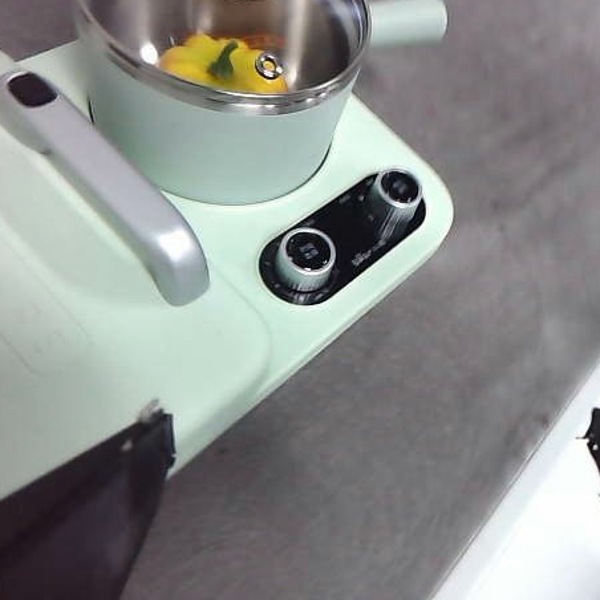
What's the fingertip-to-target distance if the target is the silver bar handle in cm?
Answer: The gap is 21.4 cm.
